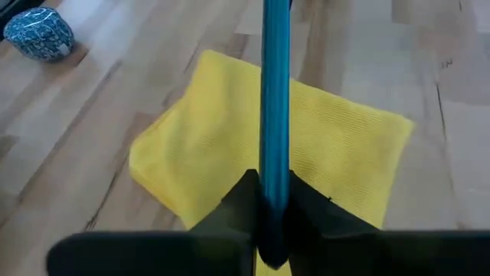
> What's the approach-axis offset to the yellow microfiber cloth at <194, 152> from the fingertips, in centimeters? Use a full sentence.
Only counting the approach direction, the yellow microfiber cloth at <194, 152> is forward of the fingertip plane by 11.4 cm.
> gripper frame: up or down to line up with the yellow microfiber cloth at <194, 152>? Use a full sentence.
In gripper coordinates, the vertical direction toward the yellow microfiber cloth at <194, 152> is down.
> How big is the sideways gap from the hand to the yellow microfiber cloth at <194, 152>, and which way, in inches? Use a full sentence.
Measured left/right from the fingertips, the yellow microfiber cloth at <194, 152> sits 2.3 in to the left.
